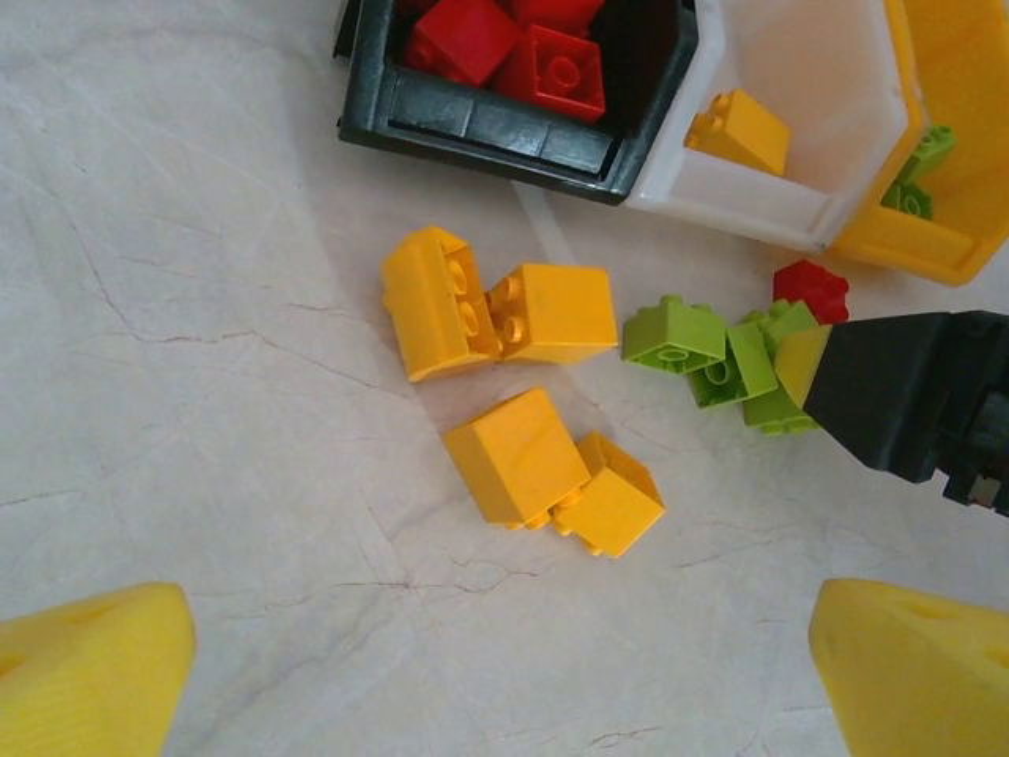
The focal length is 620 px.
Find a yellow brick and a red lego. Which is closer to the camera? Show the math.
Yellow brick: pixel (552, 311), depth ~ 23.0 cm
Red lego: pixel (807, 283), depth ~ 31.9 cm
Depths: 23.0 < 31.9
Closer to the camera: yellow brick
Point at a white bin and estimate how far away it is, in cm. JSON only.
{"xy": [817, 59], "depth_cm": 31.1}
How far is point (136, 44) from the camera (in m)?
0.218
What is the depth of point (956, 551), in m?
0.348
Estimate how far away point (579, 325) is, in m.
0.234
